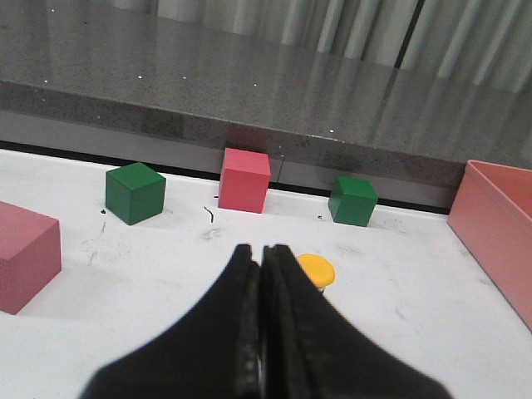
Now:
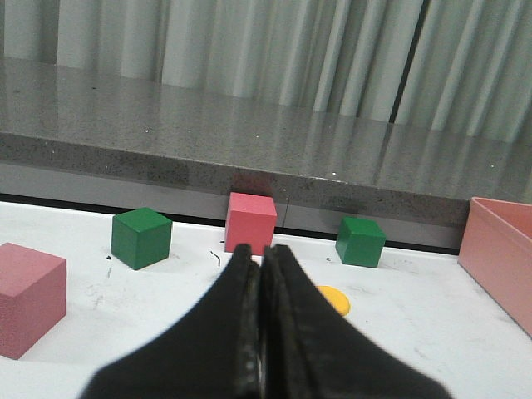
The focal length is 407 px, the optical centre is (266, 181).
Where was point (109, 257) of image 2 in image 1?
[103, 211]
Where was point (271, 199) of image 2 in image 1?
[266, 155]
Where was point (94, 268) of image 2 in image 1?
[88, 223]
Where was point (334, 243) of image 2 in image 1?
[327, 200]
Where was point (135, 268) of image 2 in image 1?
[130, 223]
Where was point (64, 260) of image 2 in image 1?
[57, 221]
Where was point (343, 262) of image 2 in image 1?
[334, 220]
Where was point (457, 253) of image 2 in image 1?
[447, 213]
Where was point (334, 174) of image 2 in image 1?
[331, 132]
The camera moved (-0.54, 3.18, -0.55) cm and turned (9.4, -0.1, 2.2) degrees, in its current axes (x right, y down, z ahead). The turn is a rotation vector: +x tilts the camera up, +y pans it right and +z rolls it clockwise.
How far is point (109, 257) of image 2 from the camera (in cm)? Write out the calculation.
Match in image 1: (103, 211)
Lens distortion: small
Corrected for the turn = (103, 211) rotated by (-9.4, 0.1, -2.2) degrees = (102, 286)
Parallax in y = 286 - 257 = 29 px
Pixels from centre = 286 - 181 = 105 px
Depth = (focal length · move down - pixels from centre · move ahead) / parallax = (407 · 3.18 - 105 · (-0.55)) / 29 = (1294.26 - (-57.75)) / 29 = 1352.01 / 29 = 46.6 cm
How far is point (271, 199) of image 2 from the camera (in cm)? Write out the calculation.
Match in image 1: (266, 155)
Lens distortion: small
Corrected for the turn = (266, 155) rotated by (-9.4, 0.1, -2.2) degrees = (267, 222)
Parallax in y = 222 - 199 = 23 px
Pixels from centre = 222 - 181 = 41 px
Depth = (focal length · move down - pixels from centre · move ahead) / parallax = (407 · 3.18 - 41 · (-0.55)) / 23 = (1294.26 - (-22.55)) / 23 = 1316.81 / 23 = 57.3 cm
